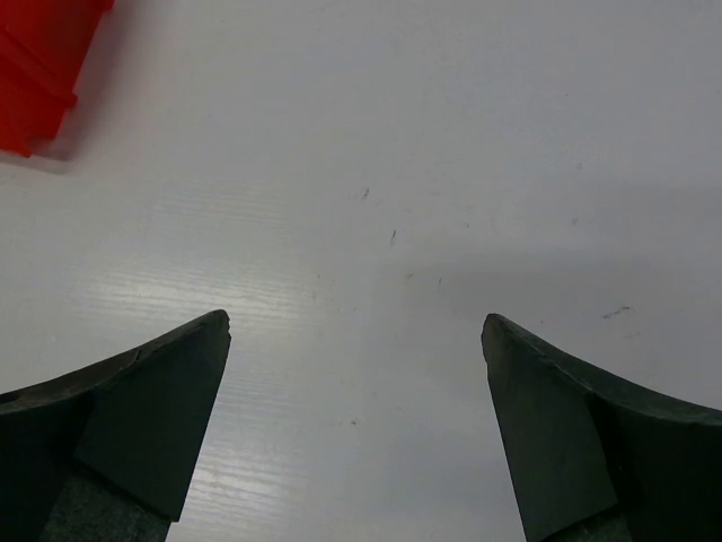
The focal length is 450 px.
Any idea how far point (307, 29) is from point (157, 512)?
A: 7.9cm
B: 3.9cm
C: 16.3cm
D: 33.5cm
D
What's the distance from my viewpoint to point (307, 29)?
A: 80.7cm
B: 33.7cm
C: 52.1cm
D: 21.8cm
B
need distance point (481, 514) to point (300, 221)
A: 7.3cm
B: 21.5cm
C: 12.5cm
B
Find the depth of point (481, 514).
A: 25.9cm
B: 56.8cm
A
Camera distance of point (157, 512)?
A: 10.1cm
B: 5.6cm
C: 18.4cm
D: 33.4cm
A
Is the distance from the camera to point (399, 515) smaller than the distance from the camera to point (64, 314)?
A: No
B: Yes
B
How far does point (300, 221) lie from the point of view of this shot?
A: 30.5cm
B: 17.6cm
C: 10.1cm
D: 5.8cm
A
